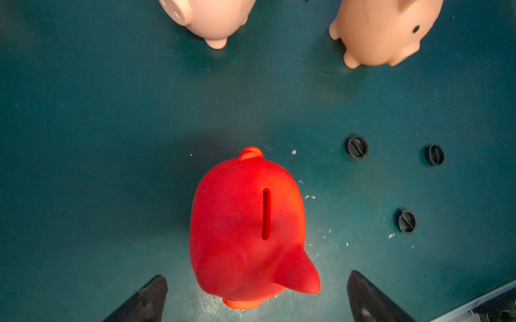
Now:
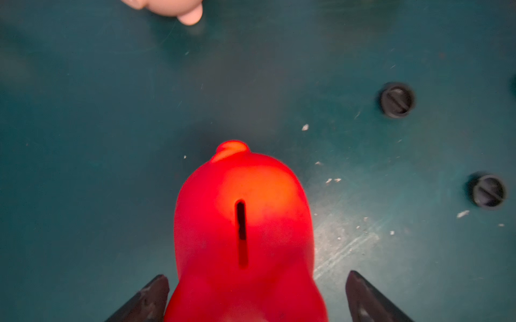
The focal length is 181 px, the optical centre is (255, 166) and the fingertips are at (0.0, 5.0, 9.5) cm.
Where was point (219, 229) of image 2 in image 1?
[251, 206]
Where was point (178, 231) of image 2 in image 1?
[211, 204]
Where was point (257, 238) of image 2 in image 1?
[277, 219]
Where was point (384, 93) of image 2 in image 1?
[349, 140]
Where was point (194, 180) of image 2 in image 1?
[227, 170]
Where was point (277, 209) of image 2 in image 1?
[290, 200]
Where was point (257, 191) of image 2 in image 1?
[277, 185]
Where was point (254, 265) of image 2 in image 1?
[272, 238]
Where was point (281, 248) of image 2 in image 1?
[291, 230]
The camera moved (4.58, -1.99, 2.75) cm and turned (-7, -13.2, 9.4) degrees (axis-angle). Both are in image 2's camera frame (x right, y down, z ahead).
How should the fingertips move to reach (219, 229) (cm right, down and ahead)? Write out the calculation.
In image 1: (251, 206)
Lens distortion: small
Without the rotation = (251, 206) rotated by (7, 13.2, -9.4) degrees = (298, 181)
Shift in x = 298 - 219 = 79 px
Pixels from centre = 298 - 255 = 43 px
Depth = (focal length * move right - pixels from centre * move ahead) / shift = (181 * 4.58 - 43 * 2.75) / 79 = (828.98 - 118.25) / 79 = 710.73 / 79 = 9.0 cm
Right of the camera = (x - centre x) * depth / focal length = (219 - 255) * 9.0 / 181 = -1.8 cm
Down from the camera = (y - centre y) * depth / focal length = (229 - 166) * 9.0 / 181 = 3.1 cm
Offset = (right, down, depth) - fingertips = (-1.8, 3.1, 9.0) - (0.0, 5.0, 9.5) = (-1.8, -1.9, -0.5) cm
Between the fingers? no
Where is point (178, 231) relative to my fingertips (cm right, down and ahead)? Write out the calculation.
In image 1: (211, 204)
Lens distortion: small
Without the rotation = (211, 204) rotated by (7, 13.2, -9.4) degrees = (258, 184)
Shift in x = 258 - 178 = 80 px
Pixels from centre = 258 - 255 = 3 px
Depth = (focal length * move right - pixels from centre * move ahead) / shift = (181 * 4.58 - 3 * 2.75) / 80 = (828.98 - 8.25) / 80 = 820.73 / 80 = 10.3 cm
Right of the camera: about -4.4 cm
Down from the camera: about 3.5 cm
Offset = (right, down, depth) - fingertips = (-4.4, 3.5, 10.3) - (0.0, 5.0, 9.5) = (-4.4, -1.5, 0.8) cm
Between the fingers? maybe
